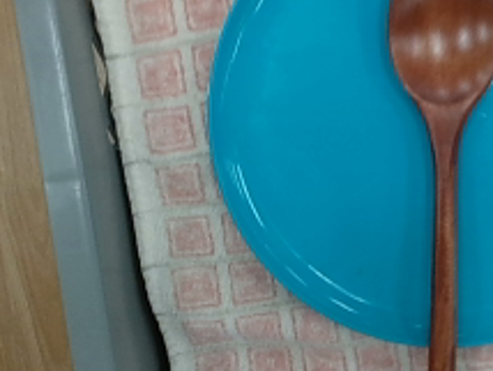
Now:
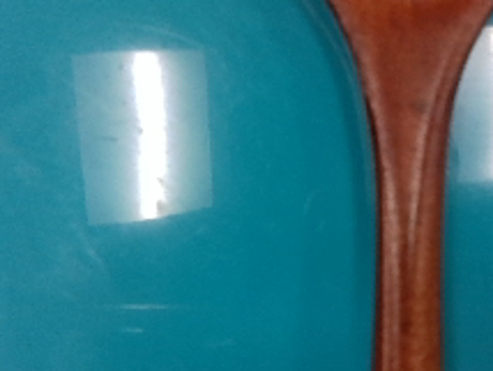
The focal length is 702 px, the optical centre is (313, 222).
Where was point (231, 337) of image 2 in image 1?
[374, 214]
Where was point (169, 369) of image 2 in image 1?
[353, 225]
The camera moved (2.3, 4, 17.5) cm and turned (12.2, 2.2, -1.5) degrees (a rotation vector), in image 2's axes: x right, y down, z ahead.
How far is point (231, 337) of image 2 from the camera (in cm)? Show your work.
Same point in image 1: (374, 214)
Lens distortion: small
Without the rotation = (374, 214) rotated by (-12.2, -2.2, 1.5) degrees = (346, 367)
Disparity in x = 346 - 231 = 115 px
Pixels from centre = 346 - 313 = 33 px
Depth = (focal length × move right - pixels from centre × move ahead) / disparity = (702 × 2.3 - 33 × 17.5) / 115 = (1614.6 - 577.5) / 115 = 1037.1 / 115 = 9.0 cm
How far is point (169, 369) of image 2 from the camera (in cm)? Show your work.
Same point in image 1: (353, 225)
Lens distortion: small
Without the rotation = (353, 225) rotated by (-12.2, -2.2, 1.5) degrees = (324, 378)
Disparity in x = 324 - 169 = 155 px
Pixels from centre = 324 - 313 = 11 px
Depth = (focal length × move right - pixels from centre × move ahead) / disparity = (702 × 2.3 - 11 × 17.5) / 155 = (1614.6 - 192.5) / 155 = 1422.1 / 155 = 9.2 cm
